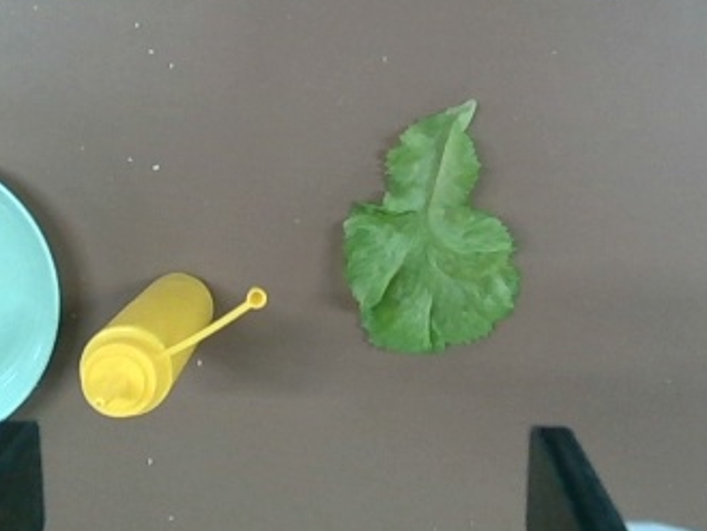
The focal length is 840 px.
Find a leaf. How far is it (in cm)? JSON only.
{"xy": [430, 259], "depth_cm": 53.9}
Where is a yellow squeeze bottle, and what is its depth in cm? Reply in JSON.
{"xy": [134, 360], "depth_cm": 40.5}
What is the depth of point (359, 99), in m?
0.548
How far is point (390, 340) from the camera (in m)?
0.540
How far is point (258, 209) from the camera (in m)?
0.553
